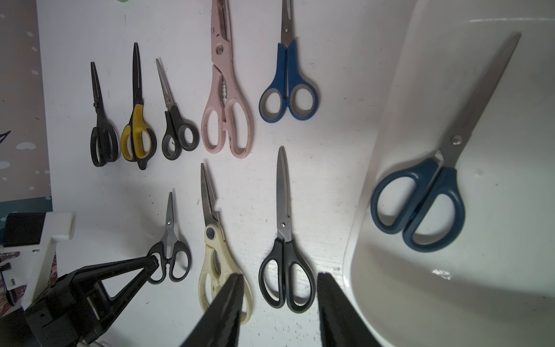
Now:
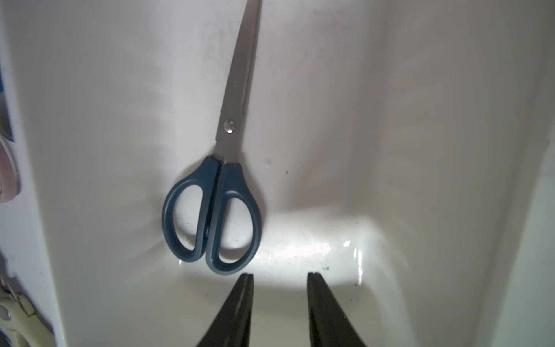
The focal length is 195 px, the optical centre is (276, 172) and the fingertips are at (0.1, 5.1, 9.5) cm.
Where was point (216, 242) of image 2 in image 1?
[415, 226]
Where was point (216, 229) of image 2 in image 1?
[422, 215]
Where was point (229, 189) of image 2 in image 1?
[443, 186]
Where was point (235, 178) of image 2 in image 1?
[450, 179]
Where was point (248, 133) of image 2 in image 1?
[467, 148]
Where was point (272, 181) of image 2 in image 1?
[478, 188]
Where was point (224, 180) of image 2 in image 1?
[442, 179]
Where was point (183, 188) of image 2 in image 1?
[396, 178]
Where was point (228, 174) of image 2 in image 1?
[445, 175]
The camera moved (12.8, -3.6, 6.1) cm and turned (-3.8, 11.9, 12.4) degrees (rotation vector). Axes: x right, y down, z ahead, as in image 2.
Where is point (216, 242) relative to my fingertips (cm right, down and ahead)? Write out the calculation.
Match in image 1: (415, 226)
Lens distortion: small
Without the rotation = (415, 226) rotated by (3.8, -11.9, -12.4) degrees = (366, 184)
Shift in x = 366 - 216 = 150 px
Pixels from centre = 366 - 276 = 90 px
Depth = (focal length * move right - pixels from centre * move ahead) / shift = (195 * 12.8 - 90 * 6.1) / 150 = (2496 - 549) / 150 = 1947 / 150 = 13.0 cm
Right of the camera: about -4.0 cm
Down from the camera: about 4.4 cm
From the fingertips = (right, down, depth) - fingertips = (-4.0, 4.4, 13.0) - (0.1, 5.1, 9.5) = (-4.1, -0.7, 3.5) cm
Is that point where the fingertips would close? no
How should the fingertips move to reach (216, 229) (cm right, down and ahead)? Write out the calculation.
Match in image 1: (422, 215)
Lens distortion: small
Without the rotation = (422, 215) rotated by (3.8, -11.9, -12.4) degrees = (370, 173)
Shift in x = 370 - 216 = 154 px
Pixels from centre = 370 - 276 = 94 px
Depth = (focal length * move right - pixels from centre * move ahead) / shift = (195 * 12.8 - 94 * 6.1) / 154 = (2496 - 573.4) / 154 = 1922.6 / 154 = 12.5 cm
Right of the camera: about -3.9 cm
Down from the camera: about 3.4 cm
From the fingertips = (right, down, depth) - fingertips = (-3.9, 3.4, 12.5) - (0.1, 5.1, 9.5) = (-4.0, -1.7, 3.0) cm
Is that point where the fingertips would close? no
